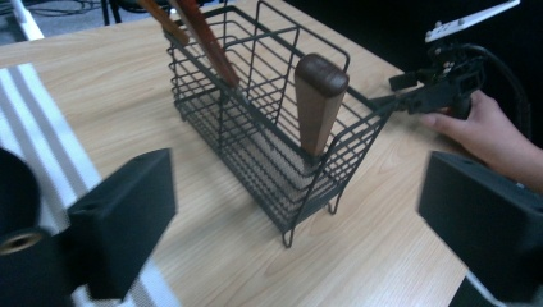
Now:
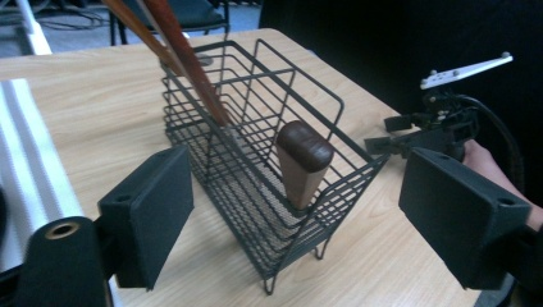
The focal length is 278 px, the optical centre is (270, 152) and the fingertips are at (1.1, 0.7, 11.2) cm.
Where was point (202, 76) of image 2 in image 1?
[211, 36]
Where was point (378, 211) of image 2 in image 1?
[386, 167]
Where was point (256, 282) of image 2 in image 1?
[275, 237]
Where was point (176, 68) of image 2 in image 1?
[182, 36]
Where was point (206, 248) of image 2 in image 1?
[225, 210]
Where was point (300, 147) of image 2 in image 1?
[318, 76]
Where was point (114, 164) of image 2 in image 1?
[129, 139]
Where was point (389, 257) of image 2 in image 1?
[400, 209]
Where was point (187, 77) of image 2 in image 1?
[197, 40]
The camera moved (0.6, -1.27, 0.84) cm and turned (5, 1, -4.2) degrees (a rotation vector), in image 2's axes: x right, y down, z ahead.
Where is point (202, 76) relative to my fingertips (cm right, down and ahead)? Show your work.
In image 1: (211, 36)
Lens distortion: small
Corrected for the turn = (211, 36) rotated by (-5, -1, 4.2) degrees = (215, 59)
Shift in y = 59 - 76 = -17 px
Pixels from centre = 59 - 152 = -93 px
Depth = (focal length · move down - pixels from centre · move ahead) / shift = (278 · (-1.27) - (-93) · 0.84) / (-17) = (-353.06 - (-78.12)) / (-17) = -274.94 / (-17) = 16.2 cm
Right of the camera = (x - centre x) · depth / focal length = (202 - 270) · 16.2 / 278 = -4.0 cm
Down from the camera = (y - centre y) · depth / focal length = (76 - 152) · 16.2 / 278 = -4.4 cm
Offset = (right, down, depth) - fingertips = (-4.0, -4.4, 16.2) - (1.1, 0.7, 11.2) = (-5.1, -5.1, 5.0) cm
Is that point where the fingertips would close? no
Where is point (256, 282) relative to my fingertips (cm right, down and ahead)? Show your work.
In image 1: (275, 237)
Lens distortion: small
Corrected for the turn = (275, 237) rotated by (-5, -1, 4.2) degrees = (263, 264)
Shift in y = 264 - 282 = -18 px
Pixels from centre = 264 - 152 = 112 px
Depth = (focal length · move down - pixels from centre · move ahead) / shift = (278 · (-1.27) - 112 · 0.84) / (-18) = (-353.06 - 94.08) / (-18) = -447.14 / (-18) = 24.8 cm
Right of the camera = (x - centre x) · depth / focal length = (256 - 270) · 24.8 / 278 = -1.2 cm
Down from the camera = (y - centre y) · depth / focal length = (282 - 152) · 24.8 / 278 = 11.6 cm
Offset = (right, down, depth) - fingertips = (-1.2, 11.6, 24.8) - (1.1, 0.7, 11.2) = (-2.3, 10.9, 13.6) cm
Is that point where the fingertips would close? no
